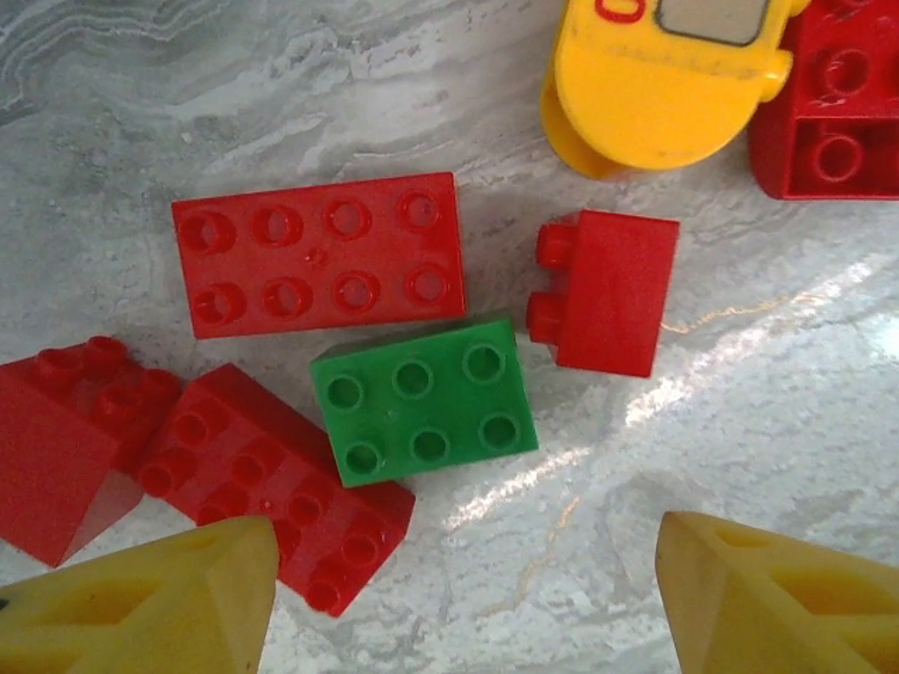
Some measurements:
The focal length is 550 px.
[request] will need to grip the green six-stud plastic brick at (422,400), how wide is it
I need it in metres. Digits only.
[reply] 0.030
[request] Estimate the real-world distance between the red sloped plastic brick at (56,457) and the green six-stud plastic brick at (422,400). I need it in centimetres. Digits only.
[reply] 8.3
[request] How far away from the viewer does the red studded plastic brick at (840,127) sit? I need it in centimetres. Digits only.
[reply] 11.3
